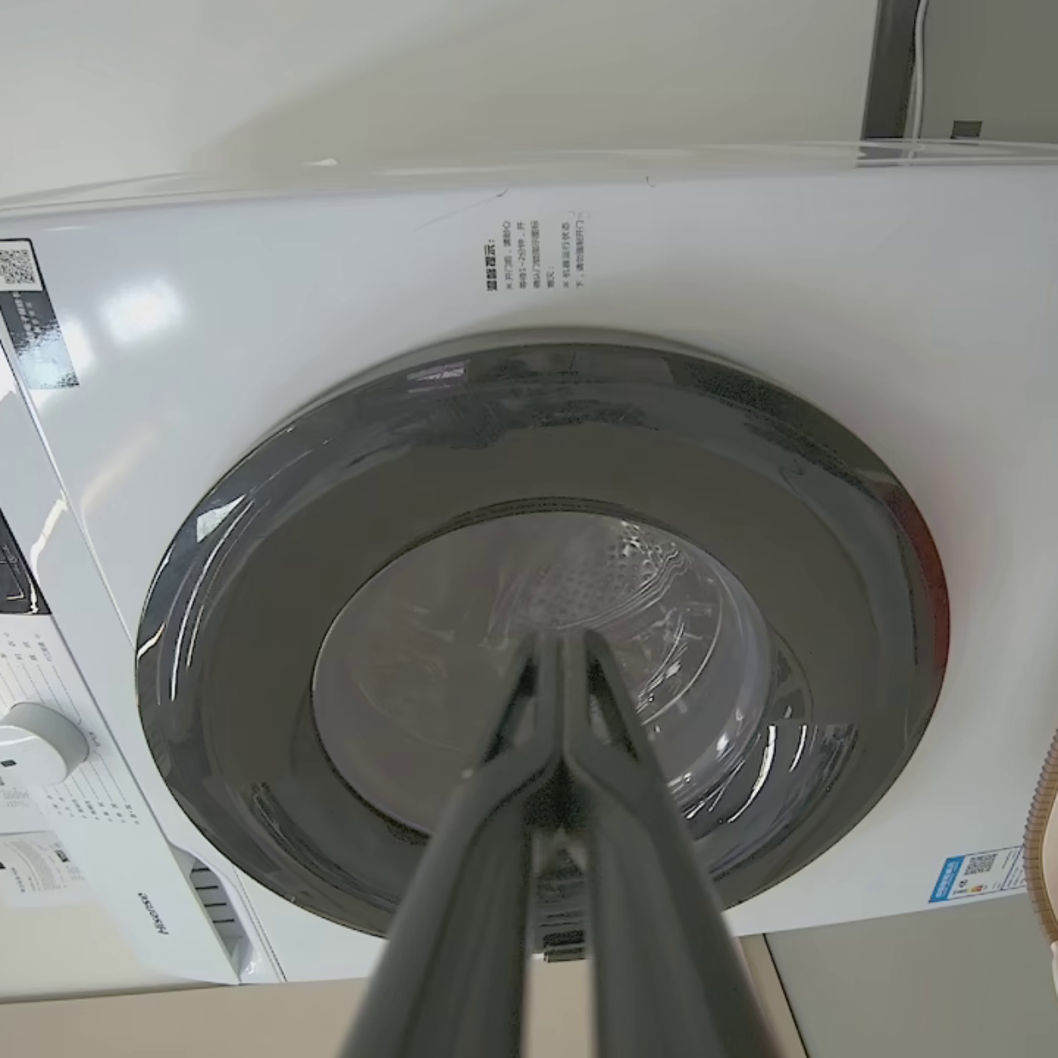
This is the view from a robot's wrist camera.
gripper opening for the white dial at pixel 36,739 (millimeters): 54
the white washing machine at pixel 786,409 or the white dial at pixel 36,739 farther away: white dial
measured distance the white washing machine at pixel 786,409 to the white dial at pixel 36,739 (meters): 0.51
